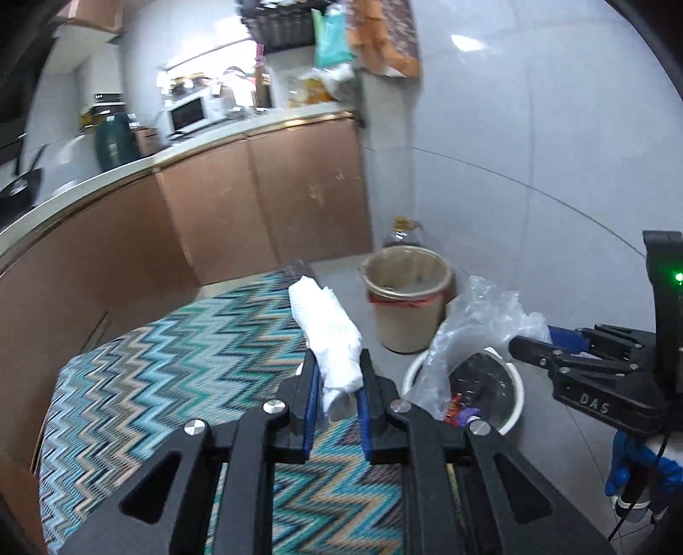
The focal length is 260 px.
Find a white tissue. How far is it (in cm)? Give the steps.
Location: (333, 338)
Opposite edges: (311, 349), (360, 334)
Size in the image = sqrt((360 - 311)^2 + (349 - 334)^2) = 51 px
Physical size: about 2.3 cm
Depth = focal length * physical size / size in the image = 260 * 2.3 / 51 = 11.7 cm
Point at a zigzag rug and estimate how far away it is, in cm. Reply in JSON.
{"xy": [219, 355], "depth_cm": 31.7}
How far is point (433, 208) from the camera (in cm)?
78.7
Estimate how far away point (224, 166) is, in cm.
93.8
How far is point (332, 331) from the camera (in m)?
0.114
